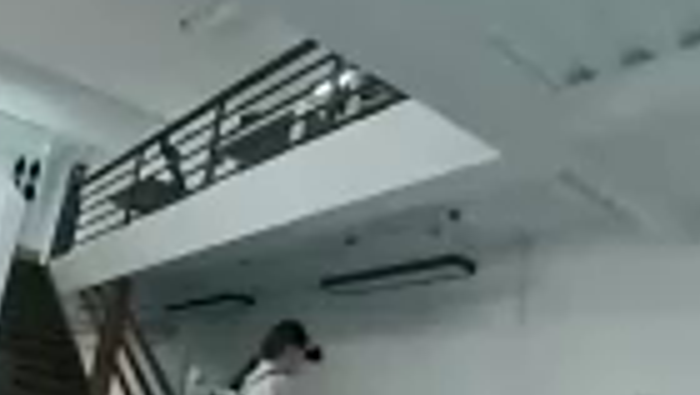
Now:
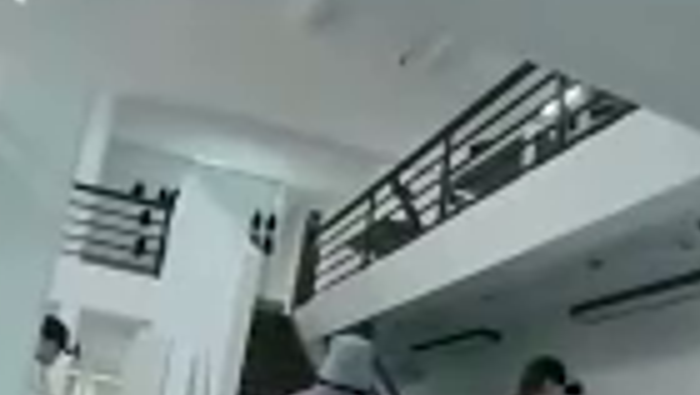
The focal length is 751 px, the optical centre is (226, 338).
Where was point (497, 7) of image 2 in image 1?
out of view
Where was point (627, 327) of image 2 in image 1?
[371, 302]
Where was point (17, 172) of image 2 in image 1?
out of view
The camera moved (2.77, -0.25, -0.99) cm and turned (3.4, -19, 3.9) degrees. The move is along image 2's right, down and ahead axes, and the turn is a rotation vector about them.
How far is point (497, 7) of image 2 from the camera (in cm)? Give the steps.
In image 1: out of view, so can't triangulate
Depth by eye ≈ 199.7 cm
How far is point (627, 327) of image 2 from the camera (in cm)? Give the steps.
In image 1: (371, 302)
Lens distortion: too large to triangulate
Depth by eye ≈ 416.7 cm
